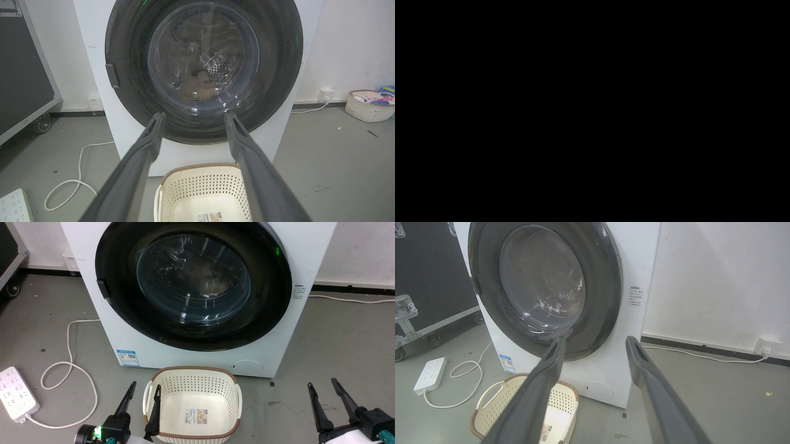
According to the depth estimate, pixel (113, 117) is 474 millimeters from the camera.
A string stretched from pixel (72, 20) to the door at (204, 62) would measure 864 millimeters.
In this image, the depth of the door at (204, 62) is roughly 453 millimeters.
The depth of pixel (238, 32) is 402 millimeters.
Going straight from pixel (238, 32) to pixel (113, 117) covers 449 millimeters.
